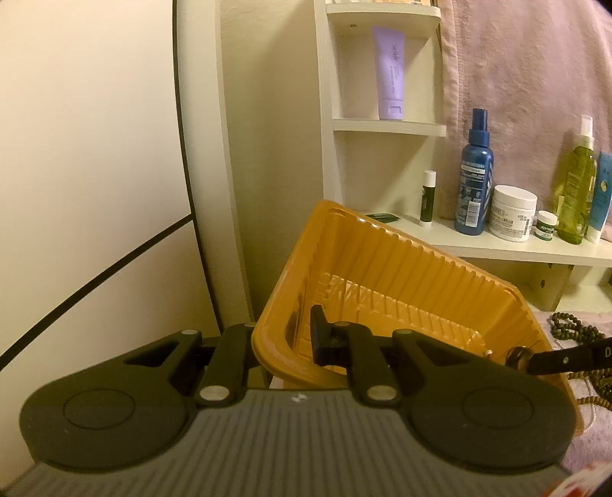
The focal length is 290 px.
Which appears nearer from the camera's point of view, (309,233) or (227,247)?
(309,233)

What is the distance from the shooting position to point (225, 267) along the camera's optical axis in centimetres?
47.2

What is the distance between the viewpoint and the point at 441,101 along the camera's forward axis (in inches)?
12.04

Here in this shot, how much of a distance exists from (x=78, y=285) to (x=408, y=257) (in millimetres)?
347

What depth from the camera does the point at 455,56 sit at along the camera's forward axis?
26.1 centimetres

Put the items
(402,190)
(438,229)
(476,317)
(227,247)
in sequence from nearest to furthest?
(476,317) → (438,229) → (402,190) → (227,247)

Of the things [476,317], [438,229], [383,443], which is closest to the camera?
[383,443]

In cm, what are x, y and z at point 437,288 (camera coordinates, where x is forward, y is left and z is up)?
(28.9, -15.4, -5.2)

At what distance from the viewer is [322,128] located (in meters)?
0.280

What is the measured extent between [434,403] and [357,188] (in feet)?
1.193

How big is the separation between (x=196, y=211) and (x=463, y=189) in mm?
388

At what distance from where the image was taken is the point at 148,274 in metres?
0.334

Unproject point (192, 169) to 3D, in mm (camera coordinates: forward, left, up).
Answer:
(405, 164, 112)

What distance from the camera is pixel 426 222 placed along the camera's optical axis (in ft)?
1.114

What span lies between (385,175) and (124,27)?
39.9 centimetres

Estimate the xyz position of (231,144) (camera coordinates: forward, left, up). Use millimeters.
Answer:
(412, 104, 150)

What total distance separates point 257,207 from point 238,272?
0.114m

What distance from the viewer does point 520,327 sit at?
0.234m

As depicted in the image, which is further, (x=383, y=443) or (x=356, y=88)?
(x=356, y=88)

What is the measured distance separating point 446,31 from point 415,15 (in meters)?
0.097

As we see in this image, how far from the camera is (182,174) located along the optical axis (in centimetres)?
38.4

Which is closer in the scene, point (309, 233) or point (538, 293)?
point (309, 233)

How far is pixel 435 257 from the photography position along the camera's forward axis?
0.915 ft
